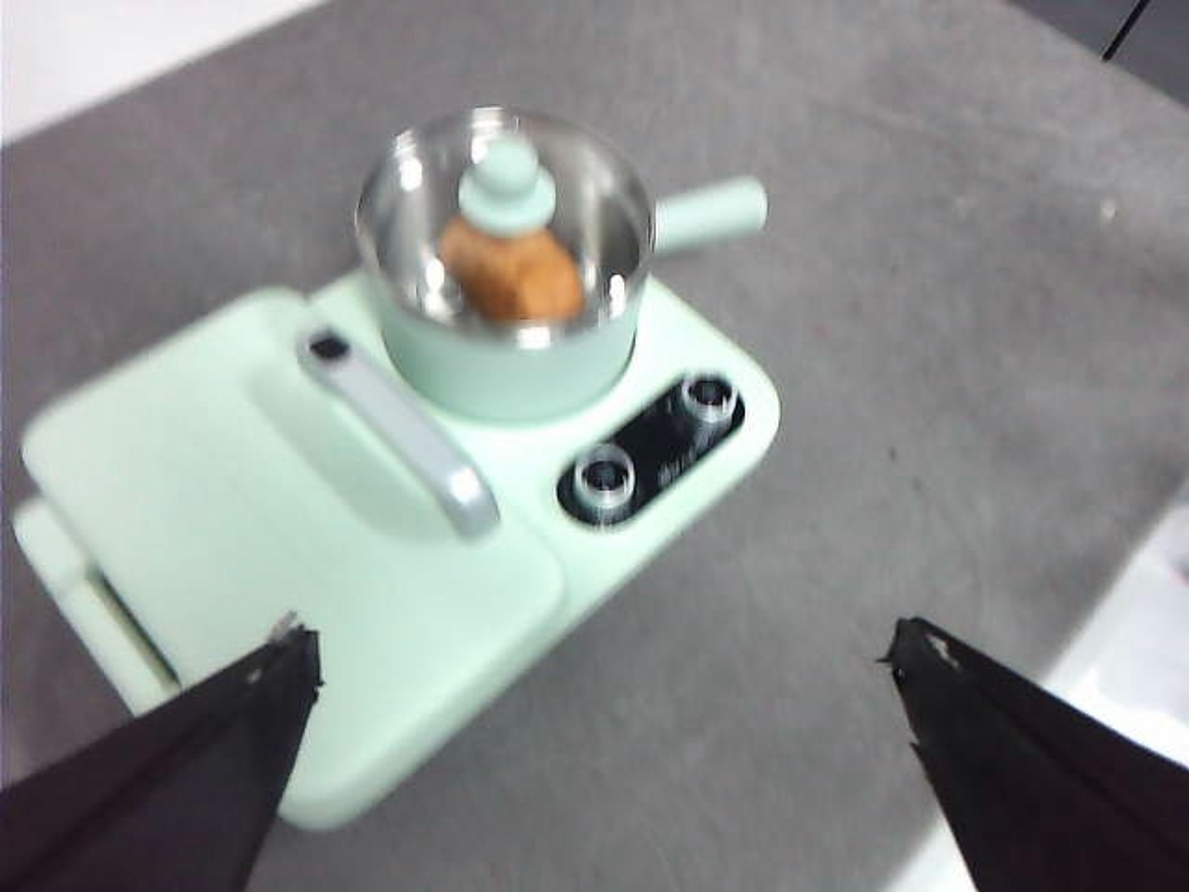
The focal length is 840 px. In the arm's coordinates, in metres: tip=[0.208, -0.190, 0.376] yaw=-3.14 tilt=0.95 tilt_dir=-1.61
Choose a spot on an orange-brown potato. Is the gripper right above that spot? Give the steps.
Orange-brown potato: at (509, 270)
Where the gripper would land: below the image
Offset right in the image ≈ -0.043 m
Offset up in the image ≈ 0.278 m
Image right, in the arm's axes = (cos(yaw), sin(yaw)) = (cos(-3.14), sin(-3.14)) = (-1.000, -0.002)
Image up, in the arm's axes = (-sin(yaw), cos(yaw)) = (0.002, -1.000)
Move = offset right * image right + offset up * image up = -0.043 * (-1.000, -0.002) + 0.278 * (0.002, -1.000) = (0.044, -0.278) m
Goal = tip + move = (0.208, -0.190) + (0.044, -0.278) = (0.252, -0.468) m
Length of the move = sqrt(0.044^2 + (-0.278)^2) = 0.281 m
Lined up (within 0.02 m)? 0.281 >= 0.02, so no
